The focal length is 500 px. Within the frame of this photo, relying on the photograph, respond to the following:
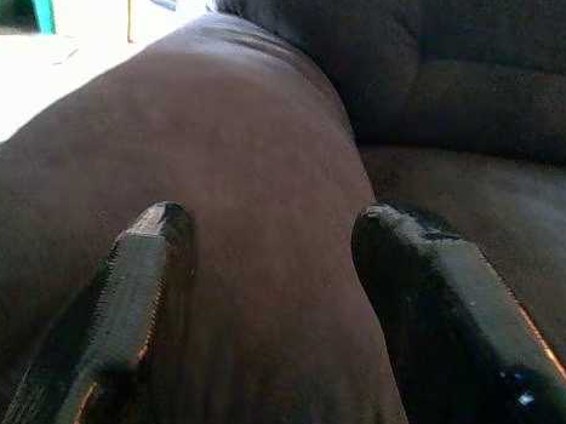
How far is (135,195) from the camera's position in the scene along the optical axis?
21.6cm

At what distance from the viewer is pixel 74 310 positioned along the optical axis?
0.062 metres

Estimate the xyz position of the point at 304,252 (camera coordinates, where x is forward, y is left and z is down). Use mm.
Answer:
(238, -10, 19)

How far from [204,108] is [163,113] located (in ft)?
0.099

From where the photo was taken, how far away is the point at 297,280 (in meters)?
0.222

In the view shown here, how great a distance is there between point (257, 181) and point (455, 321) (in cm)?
20.1

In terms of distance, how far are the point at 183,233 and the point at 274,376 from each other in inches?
5.10

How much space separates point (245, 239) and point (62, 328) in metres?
0.161

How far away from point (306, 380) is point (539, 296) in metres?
0.285

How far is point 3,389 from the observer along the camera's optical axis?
187 mm

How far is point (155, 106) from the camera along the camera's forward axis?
29.1 cm

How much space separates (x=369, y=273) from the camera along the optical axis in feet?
0.345

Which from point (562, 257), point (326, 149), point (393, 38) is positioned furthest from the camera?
point (393, 38)

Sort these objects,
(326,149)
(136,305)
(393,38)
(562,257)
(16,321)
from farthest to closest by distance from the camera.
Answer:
(393,38) > (562,257) > (326,149) > (16,321) > (136,305)

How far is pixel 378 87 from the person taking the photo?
64.7 centimetres

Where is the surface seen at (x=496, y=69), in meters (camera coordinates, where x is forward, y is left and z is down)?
(0.657, -0.282, -0.190)

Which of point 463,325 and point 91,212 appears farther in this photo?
point 91,212

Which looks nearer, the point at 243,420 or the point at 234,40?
the point at 243,420

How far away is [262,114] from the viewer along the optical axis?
13.19 inches

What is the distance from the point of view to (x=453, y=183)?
0.570 meters

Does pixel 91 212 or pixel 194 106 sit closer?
pixel 91 212

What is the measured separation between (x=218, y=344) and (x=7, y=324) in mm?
82

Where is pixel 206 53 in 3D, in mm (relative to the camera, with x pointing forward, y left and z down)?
(431, 70, -144)
